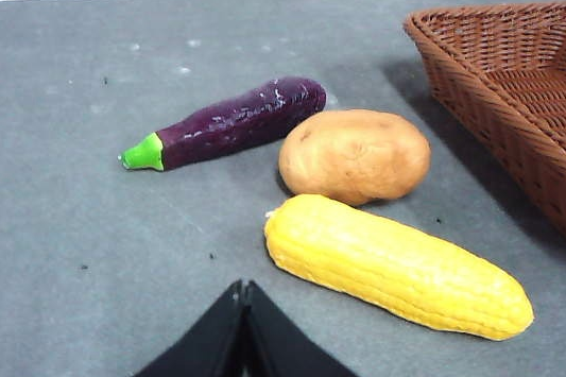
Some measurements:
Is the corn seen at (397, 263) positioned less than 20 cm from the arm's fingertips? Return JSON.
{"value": true}
